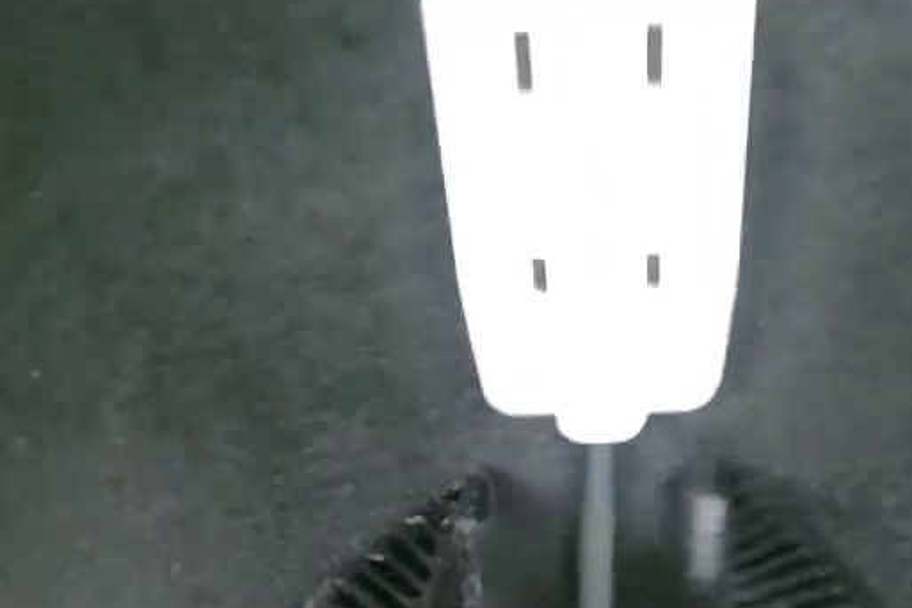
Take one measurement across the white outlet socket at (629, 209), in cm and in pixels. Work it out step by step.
Real size ≈ 3.5 cm
Endpoints: (448, 209), (742, 209)
Size in the image = 742 - 448 = 294 px
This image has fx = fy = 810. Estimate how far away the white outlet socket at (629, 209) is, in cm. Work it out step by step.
Depth = focal length × real size / size in the image = 810 × 3.5 / 294 = 9.6 cm
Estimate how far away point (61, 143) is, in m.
0.099
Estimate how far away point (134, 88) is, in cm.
9.5
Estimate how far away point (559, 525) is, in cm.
12.5
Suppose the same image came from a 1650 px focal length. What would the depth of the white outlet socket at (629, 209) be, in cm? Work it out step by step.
Depth = focal length × real size / size in the image = 1650 × 3.5 / 294 = 19.6 cm
